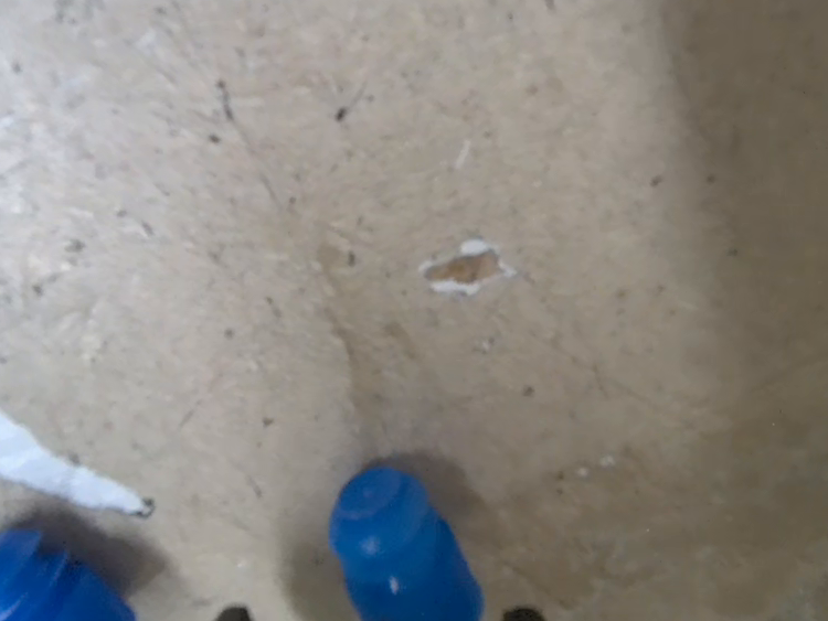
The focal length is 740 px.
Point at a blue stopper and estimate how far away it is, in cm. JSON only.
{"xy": [414, 588], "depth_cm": 9.2}
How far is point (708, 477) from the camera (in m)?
0.107
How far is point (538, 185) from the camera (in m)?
0.088
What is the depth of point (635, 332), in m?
0.097
